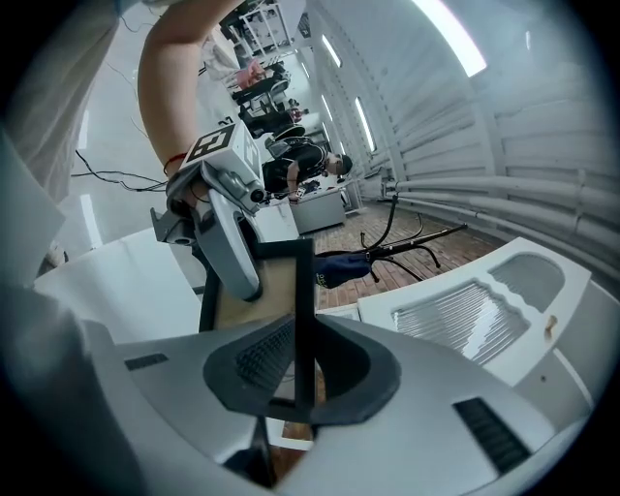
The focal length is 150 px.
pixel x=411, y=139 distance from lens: 173 cm
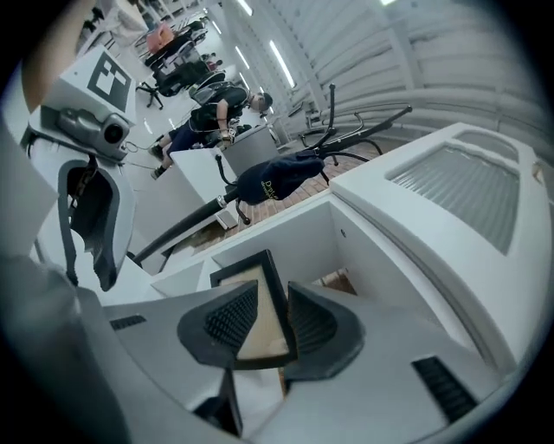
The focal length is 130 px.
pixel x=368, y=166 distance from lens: 18 cm
